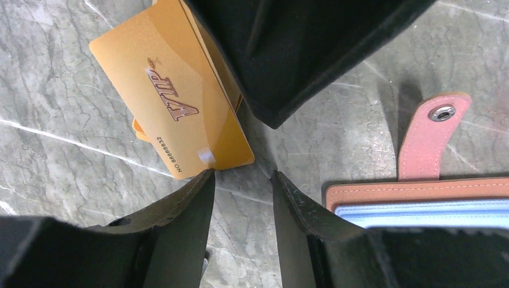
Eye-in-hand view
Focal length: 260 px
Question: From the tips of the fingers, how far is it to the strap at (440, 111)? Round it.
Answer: approx 0.10 metres

